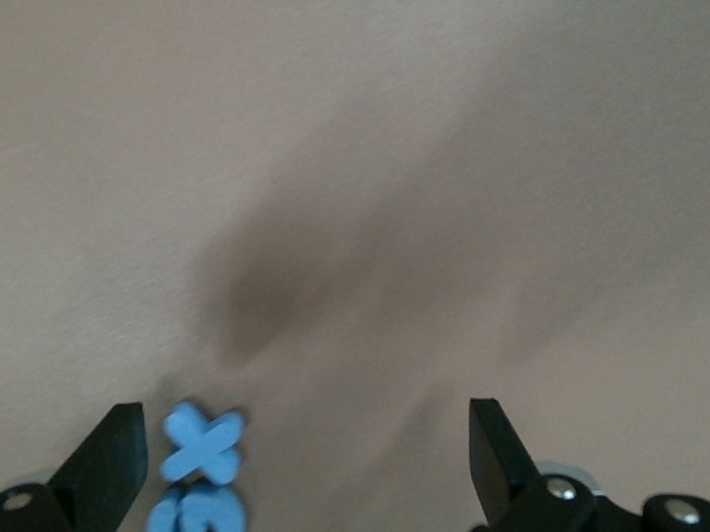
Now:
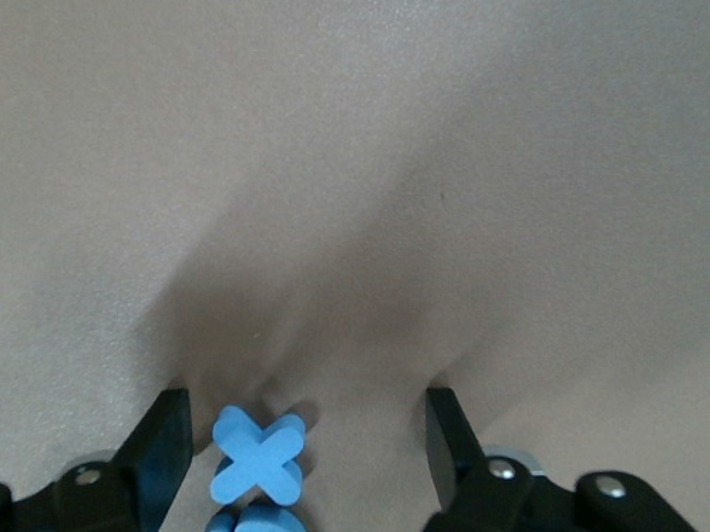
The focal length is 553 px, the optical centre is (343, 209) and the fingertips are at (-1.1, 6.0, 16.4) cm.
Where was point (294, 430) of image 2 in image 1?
[233, 424]
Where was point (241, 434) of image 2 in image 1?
[190, 425]
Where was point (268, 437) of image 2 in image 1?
[211, 429]
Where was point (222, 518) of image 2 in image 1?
[172, 491]
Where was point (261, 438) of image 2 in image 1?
[205, 429]
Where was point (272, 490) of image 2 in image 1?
[212, 472]
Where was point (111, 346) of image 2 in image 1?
[90, 349]
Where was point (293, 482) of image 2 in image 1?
[230, 466]
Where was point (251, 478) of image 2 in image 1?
[195, 462]
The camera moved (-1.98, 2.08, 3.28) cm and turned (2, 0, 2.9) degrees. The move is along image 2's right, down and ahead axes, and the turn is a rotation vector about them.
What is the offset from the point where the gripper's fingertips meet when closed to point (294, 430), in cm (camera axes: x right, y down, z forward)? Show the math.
Match in image 1: (233, 424)
Lens distortion: small
Corrected for the turn = (233, 424) rotated by (-2, 0, -2.9) degrees = (243, 452)
Disparity in x = 243 − 294 = -51 px
Pixels from centre = 243 − 343 = -100 px
Depth = (focal length × move right − pixels from centre × move ahead) / disparity = (553 × (-1.98) − (-100) × 3.28) / (-51) = (-1094.94 − (-328)) / (-51) = -766.94 / (-51) = 15.0 cm
Right of the camera = (x − centre x) × depth / focal length = (294 − 343) × 15.0 / 553 = -1.3 cm
Down from the camera = (y − centre y) × depth / focal length = (430 − 209) × 15.0 / 553 = 6.0 cm
From the fingertips = (right, down, depth) − fingertips = (-1.3, 6.0, 15.0) − (-1.1, 6.0, 16.4) = (-0.2, 0.0, -1.4) cm
Between the fingers? yes
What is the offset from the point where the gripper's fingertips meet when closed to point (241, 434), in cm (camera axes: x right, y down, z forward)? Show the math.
Match in image 1: (190, 425)
Lens distortion: small
Corrected for the turn = (190, 425) rotated by (-2, 0, -2.9) degrees = (200, 455)
Disparity in x = 200 − 241 = -41 px
Pixels from centre = 200 − 343 = -143 px
Depth = (focal length × move right − pixels from centre × move ahead) / disparity = (553 × (-1.98) − (-143) × 3.28) / (-41) = (-1094.94 − (-469.04)) / (-41) = -625.9 / (-41) = 15.3 cm
Right of the camera = (x − centre x) × depth / focal length = (241 − 343) × 15.3 / 553 = -2.8 cm
Down from the camera = (y − centre y) × depth / focal length = (434 − 209) × 15.3 / 553 = 6.2 cm
From the fingertips = (right, down, depth) − fingertips = (-2.8, 6.2, 15.3) − (-1.1, 6.0, 16.4) = (-1.7, 0.2, -1.1) cm
Between the fingers? yes
